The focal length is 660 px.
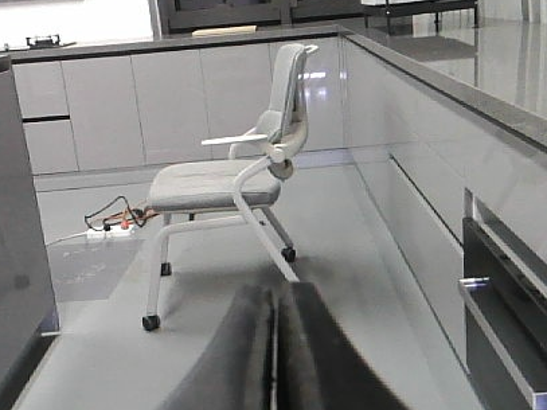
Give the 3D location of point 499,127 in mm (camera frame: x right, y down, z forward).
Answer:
(389, -135, 1144)

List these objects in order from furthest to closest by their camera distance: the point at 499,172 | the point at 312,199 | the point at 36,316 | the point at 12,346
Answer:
the point at 312,199
the point at 36,316
the point at 12,346
the point at 499,172

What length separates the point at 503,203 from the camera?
1181 millimetres

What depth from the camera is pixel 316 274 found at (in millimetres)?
2503

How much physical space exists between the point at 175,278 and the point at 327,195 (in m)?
1.130

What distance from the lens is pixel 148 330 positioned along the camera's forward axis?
220.1 cm

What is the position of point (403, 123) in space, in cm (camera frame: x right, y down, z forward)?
(40.0, -25.3, 203.4)

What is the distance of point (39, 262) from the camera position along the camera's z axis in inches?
84.25

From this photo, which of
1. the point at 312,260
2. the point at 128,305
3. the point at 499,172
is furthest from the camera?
the point at 312,260

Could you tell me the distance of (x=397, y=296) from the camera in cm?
227.5

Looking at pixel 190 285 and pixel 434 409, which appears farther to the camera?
pixel 190 285

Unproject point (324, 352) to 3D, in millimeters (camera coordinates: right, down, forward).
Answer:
(7, 20, 93)

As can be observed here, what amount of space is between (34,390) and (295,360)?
6.540 ft

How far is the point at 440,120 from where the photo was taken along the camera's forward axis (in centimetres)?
156.0

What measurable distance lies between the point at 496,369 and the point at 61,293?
1.708 metres

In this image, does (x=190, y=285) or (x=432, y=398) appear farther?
(x=190, y=285)

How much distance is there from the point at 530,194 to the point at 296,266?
1.608 metres

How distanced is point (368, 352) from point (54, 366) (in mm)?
932

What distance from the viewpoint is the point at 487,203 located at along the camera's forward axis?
129.0 cm

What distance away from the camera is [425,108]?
1692 mm

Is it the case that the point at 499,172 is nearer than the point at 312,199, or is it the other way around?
the point at 499,172

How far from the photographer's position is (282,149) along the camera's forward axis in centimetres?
206.8

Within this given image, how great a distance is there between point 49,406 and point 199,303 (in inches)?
26.38
